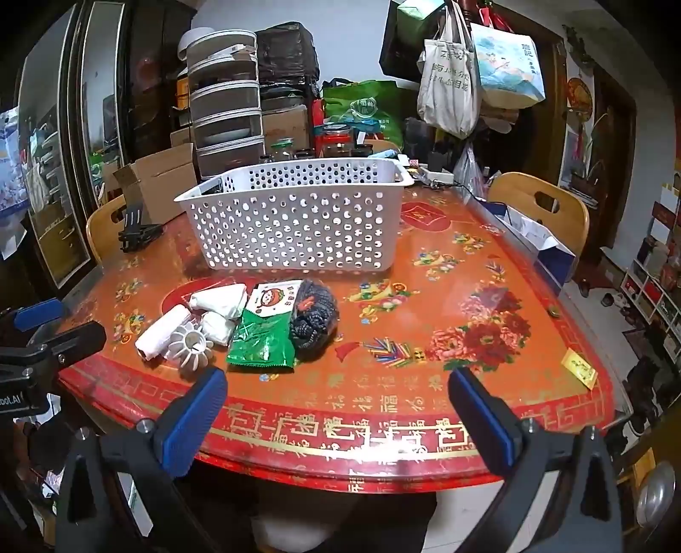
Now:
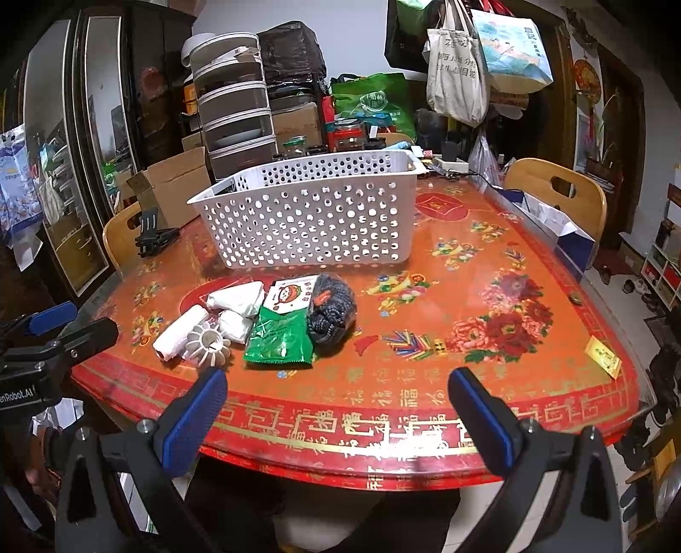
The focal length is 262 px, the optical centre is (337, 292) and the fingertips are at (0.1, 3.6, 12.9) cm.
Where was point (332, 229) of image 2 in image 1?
[317, 235]
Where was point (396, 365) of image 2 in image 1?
[376, 372]
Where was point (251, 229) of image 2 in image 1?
[236, 231]
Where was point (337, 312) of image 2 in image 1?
[320, 318]
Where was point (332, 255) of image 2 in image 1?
[315, 261]
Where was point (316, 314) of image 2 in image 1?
[299, 319]
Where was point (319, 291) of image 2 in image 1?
[303, 296]
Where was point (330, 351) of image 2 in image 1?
[311, 356]
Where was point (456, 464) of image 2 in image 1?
[435, 468]
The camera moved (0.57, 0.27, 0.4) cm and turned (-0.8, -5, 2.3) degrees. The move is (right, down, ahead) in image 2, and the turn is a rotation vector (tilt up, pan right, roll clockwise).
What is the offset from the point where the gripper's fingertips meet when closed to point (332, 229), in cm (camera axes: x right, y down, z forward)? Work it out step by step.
Same point in image 1: (317, 235)
Lens distortion: small
With the camera's turn undone = (317, 235) rotated by (0.8, 5, -2.3) degrees = (338, 232)
Parallax in x = 338 − 332 = 6 px, too small to triangulate
Depth by eye ≈ 29.2 cm
Right of the camera = (x − centre x) × depth ÷ focal length = (332 − 337) × 29.2 ÷ 262 = -0.6 cm
Down from the camera = (y − centre y) × depth ÷ focal length = (229 − 292) × 29.2 ÷ 262 = -7.0 cm
From the fingertips = (right, down, depth) − fingertips = (-0.6, -7.0, 29.2) − (0.1, 3.6, 12.9) = (-0.7, -10.6, 16.3) cm
Between the fingers? no
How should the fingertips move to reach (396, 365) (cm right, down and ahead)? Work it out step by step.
Same point in image 1: (376, 372)
Lens distortion: small
With the camera's turn undone = (376, 372) rotated by (0.8, 5, -2.3) degrees = (403, 367)
Parallax in x = 403 − 396 = 7 px, too small to triangulate
Depth by eye ≈ 21.4 cm
Right of the camera ≈ 5.0 cm
Down from the camera ≈ 6.3 cm
From the fingertips = (right, down, depth) − fingertips = (5.0, 6.3, 21.4) − (0.1, 3.6, 12.9) = (4.9, 2.7, 8.5) cm
Between the fingers? no
